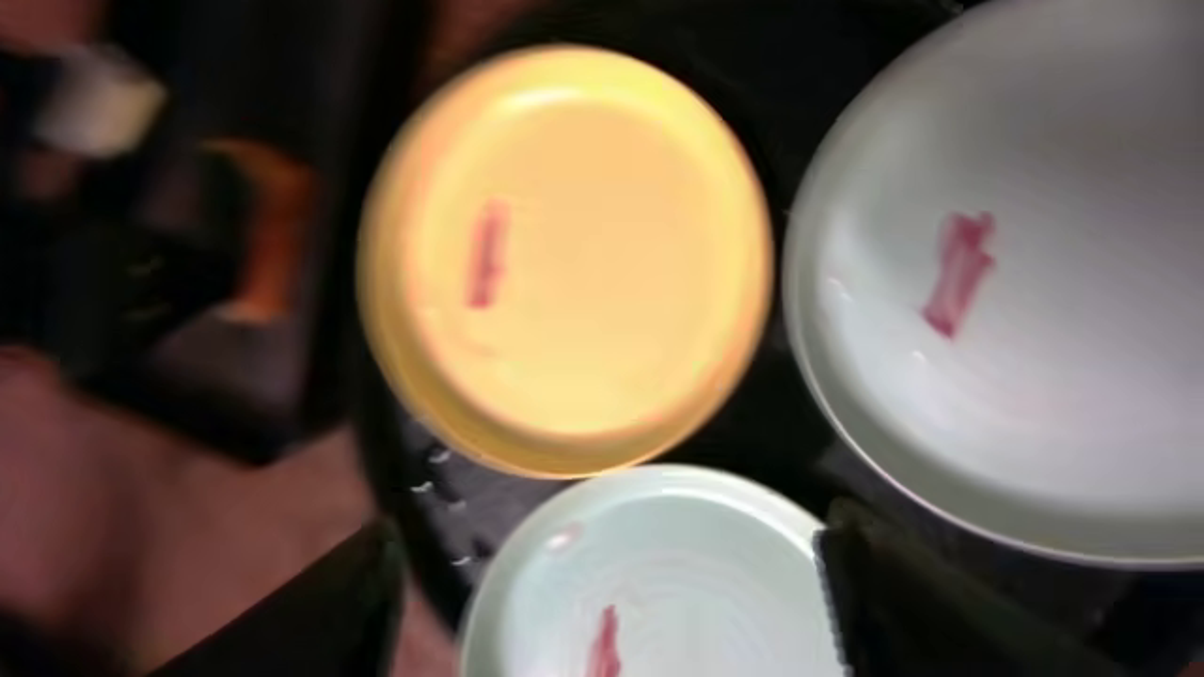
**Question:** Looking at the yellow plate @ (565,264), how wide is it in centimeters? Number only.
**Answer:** 19.2

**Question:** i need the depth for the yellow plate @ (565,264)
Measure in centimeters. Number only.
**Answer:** 28.1

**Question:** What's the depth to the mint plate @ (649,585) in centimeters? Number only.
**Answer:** 26.6

